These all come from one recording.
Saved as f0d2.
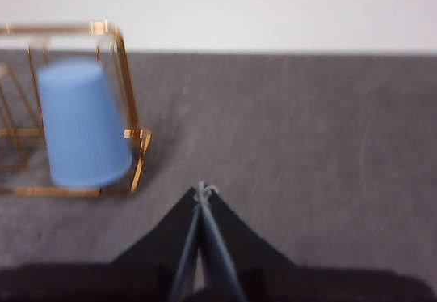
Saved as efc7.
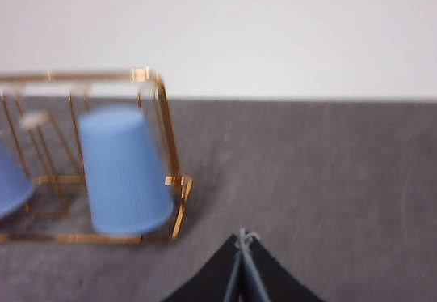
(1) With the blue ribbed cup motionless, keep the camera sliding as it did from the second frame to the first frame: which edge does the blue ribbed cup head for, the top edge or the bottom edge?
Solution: the top edge
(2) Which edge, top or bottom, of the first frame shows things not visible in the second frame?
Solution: bottom
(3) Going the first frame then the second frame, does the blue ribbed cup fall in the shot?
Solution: yes
